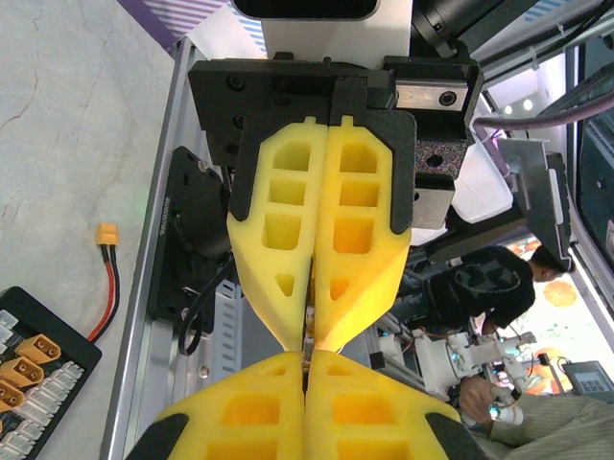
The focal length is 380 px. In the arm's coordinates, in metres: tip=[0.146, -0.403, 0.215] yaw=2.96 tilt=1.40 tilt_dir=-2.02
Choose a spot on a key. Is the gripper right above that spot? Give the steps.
Key: at (307, 333)
Where the gripper would land: left of the image
Offset right in the image ~ -0.005 m, after correcting for the viewing angle (in raw pixels, the point is right of the landing spot)
Offset up in the image ~ 0.007 m
Image right, in the arm's axes = (cos(yaw), sin(yaw)) = (cos(2.96), sin(2.96)) = (-0.984, 0.181)
Image up, in the arm's axes = (-sin(yaw), cos(yaw)) = (-0.181, -0.984)
Move = offset right * image right + offset up * image up = -0.005 * (-0.984, 0.181) + 0.007 * (-0.181, -0.984) = (0.004, -0.008) m
Goal = tip + move = (0.146, -0.403) + (0.004, -0.008) = (0.150, -0.411) m
Length of the move = sqrt(0.004**2 + (-0.008)**2) = 0.009 m
Lined up (within 0.02 m)? 0.009 < 0.02, so yes
